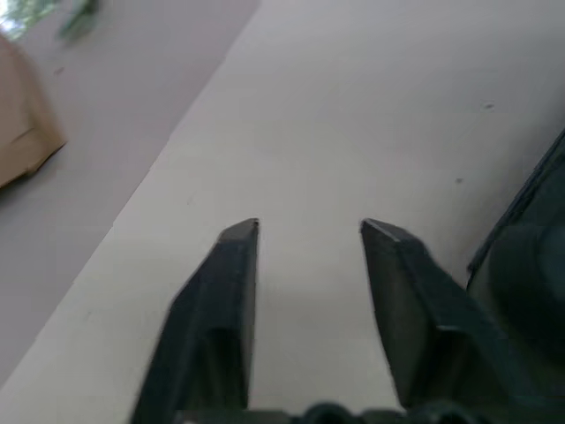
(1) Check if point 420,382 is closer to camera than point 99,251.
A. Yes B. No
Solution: A
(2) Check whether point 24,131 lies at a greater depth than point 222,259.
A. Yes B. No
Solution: A
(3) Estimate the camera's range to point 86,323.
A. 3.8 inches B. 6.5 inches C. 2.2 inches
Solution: B
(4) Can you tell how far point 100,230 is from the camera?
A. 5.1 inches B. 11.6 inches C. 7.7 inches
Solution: C
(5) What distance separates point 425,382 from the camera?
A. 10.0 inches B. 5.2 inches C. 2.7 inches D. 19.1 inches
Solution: C
